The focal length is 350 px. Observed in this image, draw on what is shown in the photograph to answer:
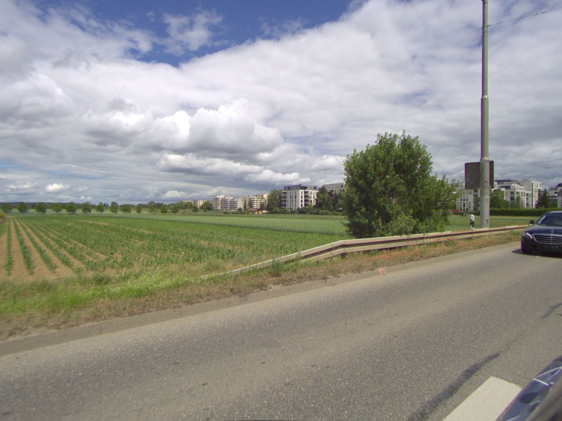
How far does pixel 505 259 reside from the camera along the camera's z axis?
1050 centimetres

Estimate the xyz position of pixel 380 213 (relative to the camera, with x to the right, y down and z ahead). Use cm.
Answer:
(296, 9, 1055)

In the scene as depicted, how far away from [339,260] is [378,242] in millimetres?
1922

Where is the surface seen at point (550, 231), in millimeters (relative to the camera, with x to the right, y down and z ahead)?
(8598, 634, 11579)

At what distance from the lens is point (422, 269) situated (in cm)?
855

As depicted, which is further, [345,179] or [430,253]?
[345,179]

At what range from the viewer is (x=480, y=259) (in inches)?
409

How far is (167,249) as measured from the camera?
22.3 metres

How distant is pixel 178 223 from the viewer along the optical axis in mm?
55669

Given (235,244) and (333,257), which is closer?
(333,257)

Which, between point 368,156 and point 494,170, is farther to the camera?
point 494,170

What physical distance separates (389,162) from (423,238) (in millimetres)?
2837

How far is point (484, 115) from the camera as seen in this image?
16186mm

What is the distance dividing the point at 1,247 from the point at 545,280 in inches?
1179

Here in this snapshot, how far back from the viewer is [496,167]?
16.3m

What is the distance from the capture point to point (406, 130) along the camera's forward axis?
10.7 metres

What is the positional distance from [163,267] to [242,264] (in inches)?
129

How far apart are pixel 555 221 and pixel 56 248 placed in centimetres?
2657

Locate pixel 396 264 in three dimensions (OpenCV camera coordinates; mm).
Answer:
(2741, 1224, 8443)

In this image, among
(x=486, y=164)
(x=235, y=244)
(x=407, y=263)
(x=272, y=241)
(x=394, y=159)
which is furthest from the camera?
(x=272, y=241)

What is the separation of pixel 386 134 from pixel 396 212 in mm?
2271

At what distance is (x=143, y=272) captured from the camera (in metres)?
12.6

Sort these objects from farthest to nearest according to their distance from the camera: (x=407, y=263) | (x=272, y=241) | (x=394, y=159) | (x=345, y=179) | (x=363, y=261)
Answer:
(x=272, y=241) → (x=345, y=179) → (x=394, y=159) → (x=407, y=263) → (x=363, y=261)
